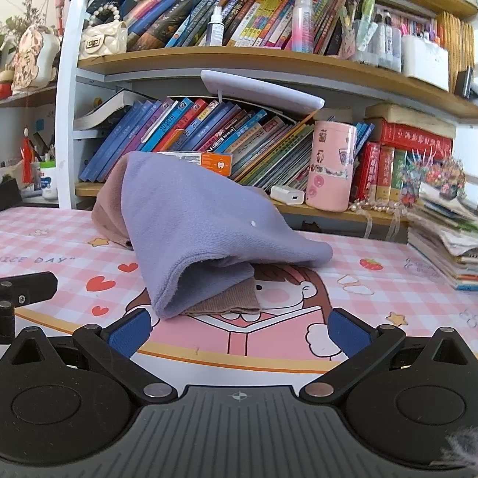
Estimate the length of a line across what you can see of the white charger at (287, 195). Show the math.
Physical size ≈ 6.7 cm
Edge pixels: (271, 191), (304, 200)
Size in pixels = sqrt((304 - 271)^2 + (200 - 191)^2) = 34 px
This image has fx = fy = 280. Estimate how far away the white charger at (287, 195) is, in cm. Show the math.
Depth = focal length * physical size / size in pixels = 280 * 6.7 / 34 = 55.2 cm
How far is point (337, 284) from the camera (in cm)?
32.2
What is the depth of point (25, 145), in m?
0.513
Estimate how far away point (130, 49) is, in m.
0.469
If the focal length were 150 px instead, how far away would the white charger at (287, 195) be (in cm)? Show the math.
Depth = focal length * physical size / size in pixels = 150 * 6.7 / 34 = 29.6 cm
